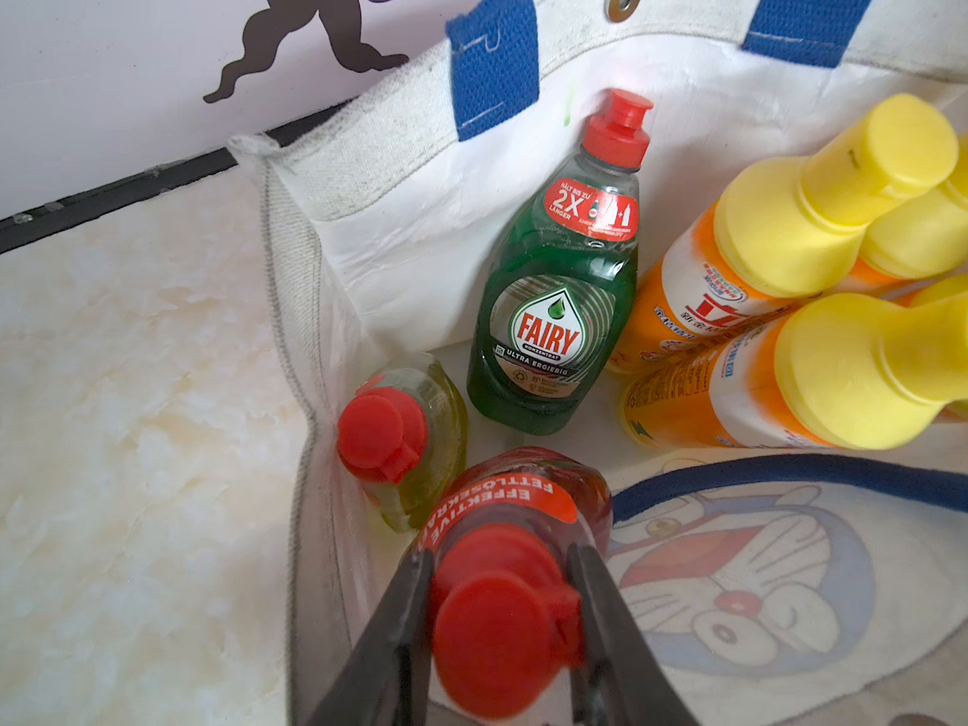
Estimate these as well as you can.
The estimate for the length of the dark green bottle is 18.9cm.
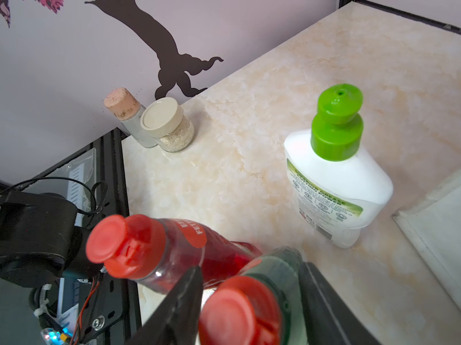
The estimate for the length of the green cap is 4.4cm.
